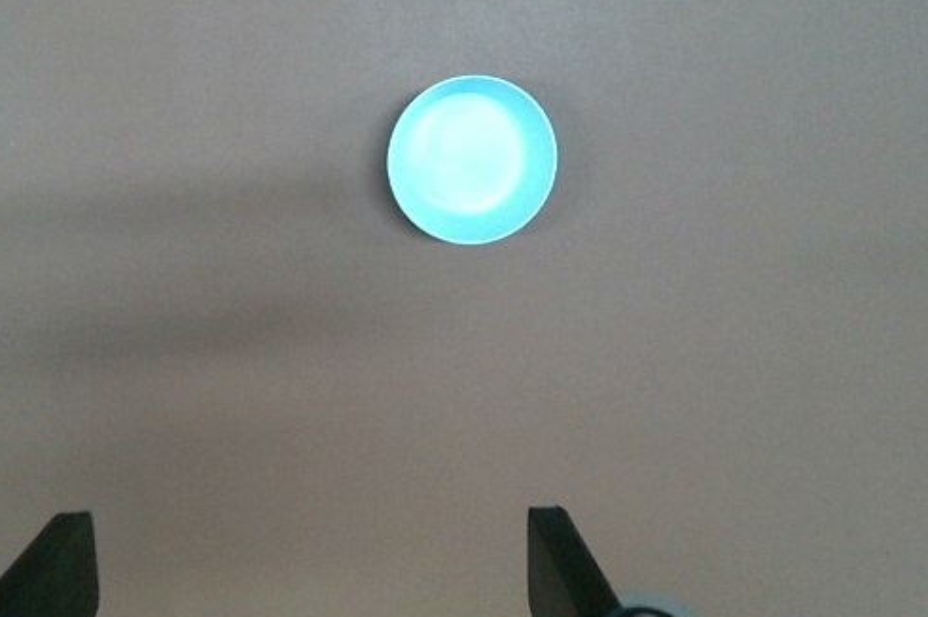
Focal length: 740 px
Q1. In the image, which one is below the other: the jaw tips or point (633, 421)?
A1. the jaw tips

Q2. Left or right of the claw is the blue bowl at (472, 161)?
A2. right

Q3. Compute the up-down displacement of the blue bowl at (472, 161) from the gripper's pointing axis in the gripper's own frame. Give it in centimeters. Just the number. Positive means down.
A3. -8.4

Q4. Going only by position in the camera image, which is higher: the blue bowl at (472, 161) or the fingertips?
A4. the blue bowl at (472, 161)

